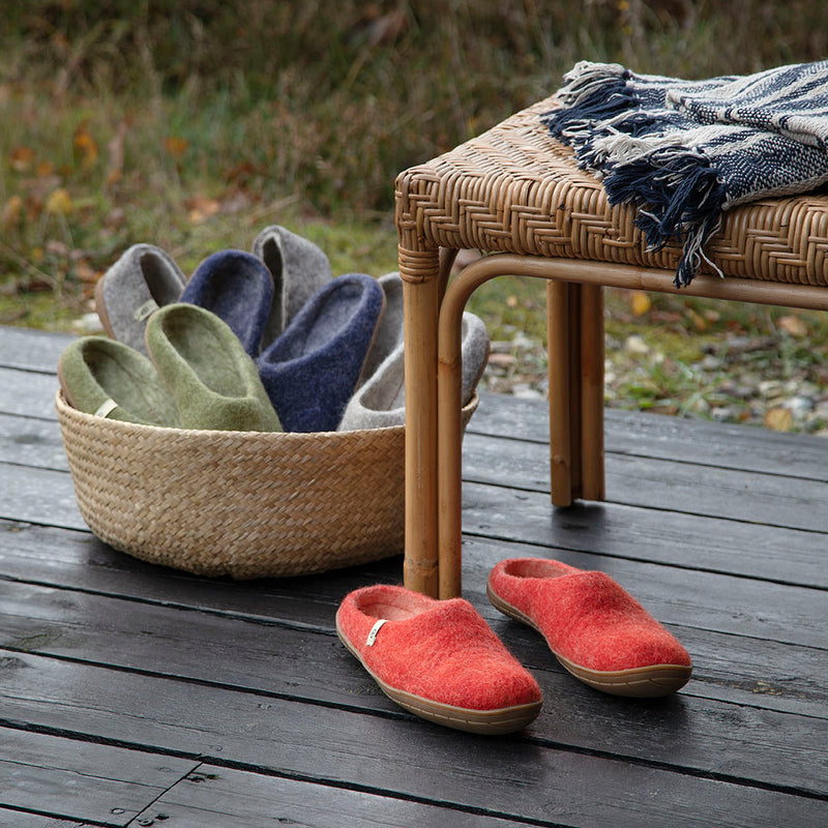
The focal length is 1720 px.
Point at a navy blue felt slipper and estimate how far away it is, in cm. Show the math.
Pixel: (323, 354)
Opposite edges: (284, 429), (364, 275)
Span in pixels = √((364 − 284)² + (429 − 275)²) = 174 px
Actual span ≈ 20.4 cm
Depth = focal length × actual span ÷ span in pixels = 1720 × 20.4 ÷ 174 = 201.7 cm
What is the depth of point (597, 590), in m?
1.732
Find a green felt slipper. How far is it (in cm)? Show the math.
Pixel: (208, 371)
Opposite edges: (157, 311), (258, 431)
Span in pixels = √((258 − 157)² + (431 − 311)²) = 157 px
Actual span ≈ 18.0 cm
Depth = focal length × actual span ÷ span in pixels = 1720 × 18.0 ÷ 157 = 197.2 cm
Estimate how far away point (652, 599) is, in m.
1.879
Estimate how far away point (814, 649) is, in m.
1.781
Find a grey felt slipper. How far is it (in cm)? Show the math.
Pixel: (391, 382)
Opposite edges: (337, 429), (488, 339)
Span in pixels = √((488 − 337)² + (429 − 339)²) = 176 px
Actual span ≈ 20.0 cm
Depth = focal length × actual span ÷ span in pixels = 1720 × 20.0 ÷ 176 = 195.5 cm
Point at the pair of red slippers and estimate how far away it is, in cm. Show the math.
Pixel: (482, 667)
Opposite edges: (346, 645), (678, 642)
Span in pixels = √((678 − 346)² + (645 − 642)²) = 332 px
Actual span ≈ 32.4 cm
Depth = focal length × actual span ÷ span in pixels = 1720 × 32.4 ÷ 332 = 167.9 cm
